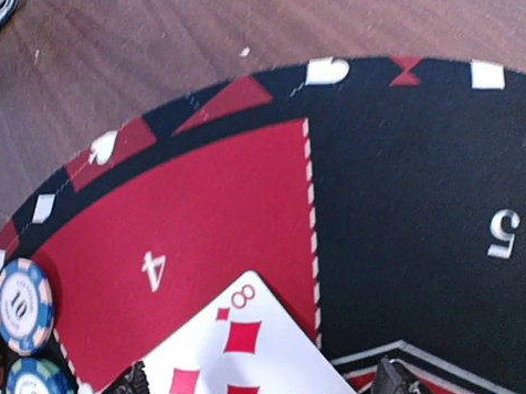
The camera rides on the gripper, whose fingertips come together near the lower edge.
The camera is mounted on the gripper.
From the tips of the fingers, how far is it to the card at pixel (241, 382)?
1.6 cm
